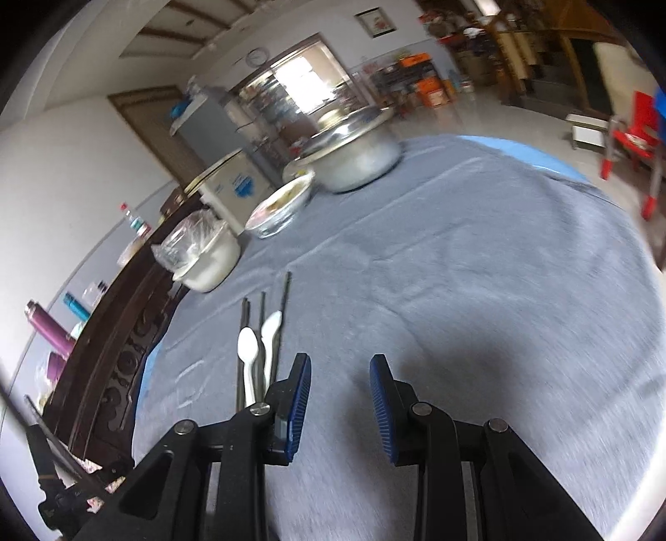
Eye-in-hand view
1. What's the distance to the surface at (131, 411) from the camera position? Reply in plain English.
The scene depth at the surface at (131, 411) is 40.0 centimeters.
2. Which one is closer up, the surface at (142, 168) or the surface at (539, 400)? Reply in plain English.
In the depth comparison of the surface at (142, 168) and the surface at (539, 400), the closer one is the surface at (539, 400).
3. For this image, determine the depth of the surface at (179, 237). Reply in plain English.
From the lens, the surface at (179, 237) is about 44.5 centimeters away.
